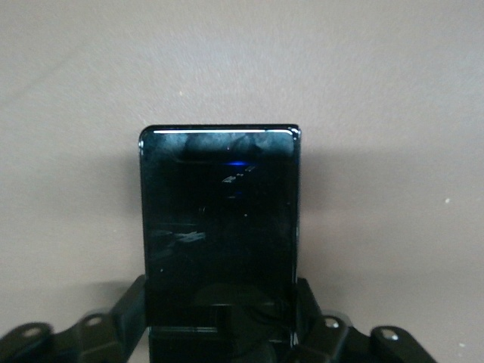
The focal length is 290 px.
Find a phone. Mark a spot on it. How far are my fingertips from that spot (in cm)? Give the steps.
Where the fingertips would meet: at (224, 289), depth ≈ 16.4 cm
Phone: at (221, 183), depth ≈ 12.6 cm
Forward = object depth − fingertip depth = 12.6 − 16.4 = -3.8 cm
Right of the fingertips ≈ 0.1 cm
Down from the fingertips ≈ -5.9 cm
Distance = √(forward² + right² + down²) = √((-3.8)² + 0.1² + (-5.9)²) = 7.0 cm
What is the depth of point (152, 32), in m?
0.133
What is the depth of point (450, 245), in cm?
14.7
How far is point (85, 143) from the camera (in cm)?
14.0
